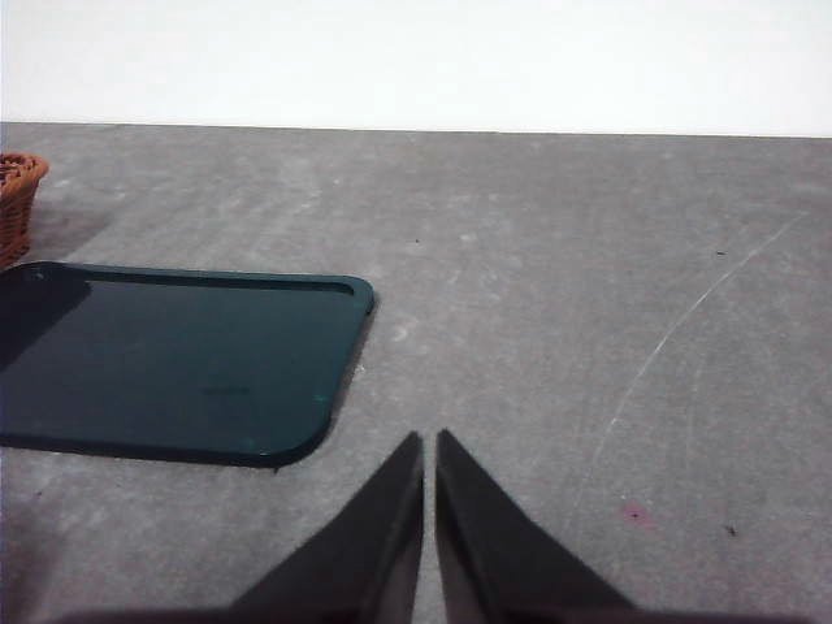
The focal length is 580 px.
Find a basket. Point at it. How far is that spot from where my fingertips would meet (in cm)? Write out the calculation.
Where the fingertips would meet: pixel (431, 451), depth ≈ 12.3 cm
Basket: pixel (21, 169), depth ≈ 43.1 cm
Forward = object depth - fingertip depth = 43.1 - 12.3 = 30.8 cm
Right of the fingertips ≈ -29.8 cm
Down from the fingertips ≈ -13.3 cm
Straight-line distance = sqrt(forward^2 + right^2 + down^2) = sqrt(30.8^2 + (-29.8)^2 + (-13.3)^2) = 44.9 cm
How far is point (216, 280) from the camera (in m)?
0.407
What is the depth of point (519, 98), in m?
0.676
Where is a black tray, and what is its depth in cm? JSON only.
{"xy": [131, 363], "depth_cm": 33.3}
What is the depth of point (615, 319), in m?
0.368
